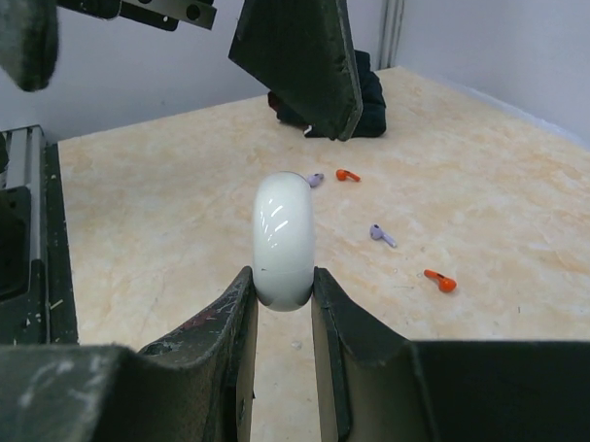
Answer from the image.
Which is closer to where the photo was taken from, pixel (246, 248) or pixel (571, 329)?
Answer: Pixel (571, 329).
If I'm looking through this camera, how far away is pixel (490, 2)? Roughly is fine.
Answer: 25 inches.
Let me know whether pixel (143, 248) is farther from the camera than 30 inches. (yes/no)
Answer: No.
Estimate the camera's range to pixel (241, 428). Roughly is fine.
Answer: 4 inches.
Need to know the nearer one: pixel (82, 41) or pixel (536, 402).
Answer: Pixel (536, 402).
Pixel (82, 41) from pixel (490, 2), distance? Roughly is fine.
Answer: 27 inches.
